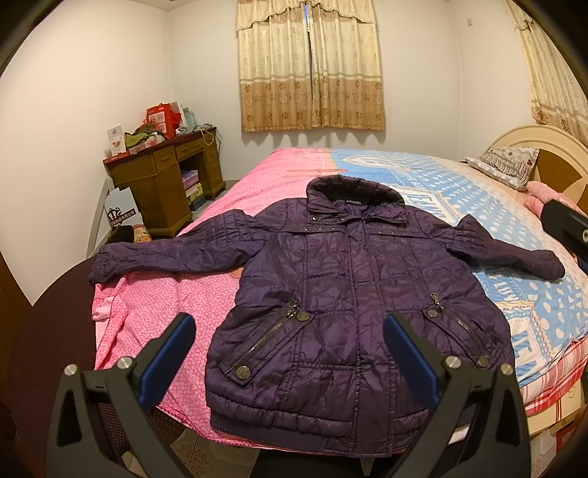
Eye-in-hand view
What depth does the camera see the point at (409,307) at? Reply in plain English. It's 27.0 cm away.
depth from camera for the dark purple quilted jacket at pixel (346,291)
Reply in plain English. About 31.4 cm.
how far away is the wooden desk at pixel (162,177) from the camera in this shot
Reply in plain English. About 142.8 cm.
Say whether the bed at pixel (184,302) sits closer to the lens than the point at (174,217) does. Yes
